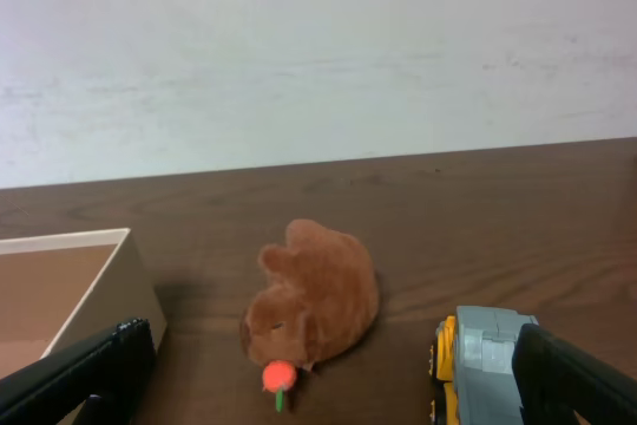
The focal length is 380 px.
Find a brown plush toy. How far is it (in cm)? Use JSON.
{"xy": [312, 313], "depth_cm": 25.6}
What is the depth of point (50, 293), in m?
0.311
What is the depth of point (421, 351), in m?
0.296
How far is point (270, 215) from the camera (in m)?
0.490
